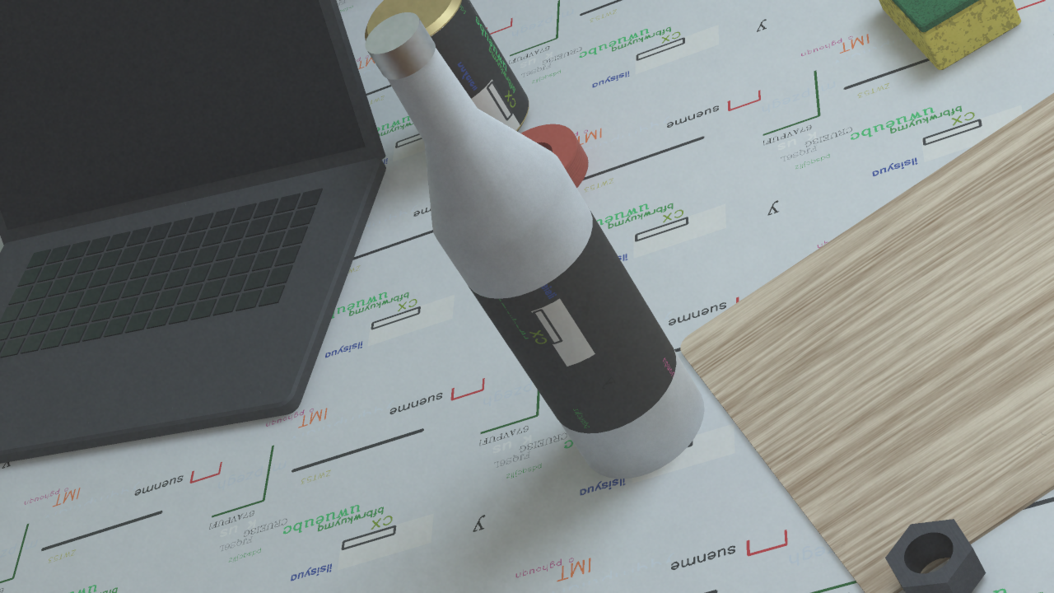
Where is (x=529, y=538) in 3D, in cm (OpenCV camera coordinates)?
(0.1, 13.5, 123.7)

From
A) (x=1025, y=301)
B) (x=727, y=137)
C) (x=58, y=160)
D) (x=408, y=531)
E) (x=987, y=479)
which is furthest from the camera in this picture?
(x=58, y=160)

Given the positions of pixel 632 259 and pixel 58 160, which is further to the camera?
pixel 58 160

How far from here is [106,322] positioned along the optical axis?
5.136 ft

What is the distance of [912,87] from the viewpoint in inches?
53.57

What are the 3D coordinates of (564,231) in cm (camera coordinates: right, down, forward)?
(1.9, -3.3, 113.2)

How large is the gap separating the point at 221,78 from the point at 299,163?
8.3cm

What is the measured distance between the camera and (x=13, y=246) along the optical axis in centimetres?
170.3

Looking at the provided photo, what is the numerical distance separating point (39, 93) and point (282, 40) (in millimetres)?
217

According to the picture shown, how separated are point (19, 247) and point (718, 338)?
656 mm

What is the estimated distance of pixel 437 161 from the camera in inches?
43.79

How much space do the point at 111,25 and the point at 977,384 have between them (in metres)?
0.742

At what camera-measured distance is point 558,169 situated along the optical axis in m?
1.135

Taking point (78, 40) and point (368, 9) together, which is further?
point (368, 9)

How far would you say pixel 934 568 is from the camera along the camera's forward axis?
1091 mm

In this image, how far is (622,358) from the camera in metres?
1.181

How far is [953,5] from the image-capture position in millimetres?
1335
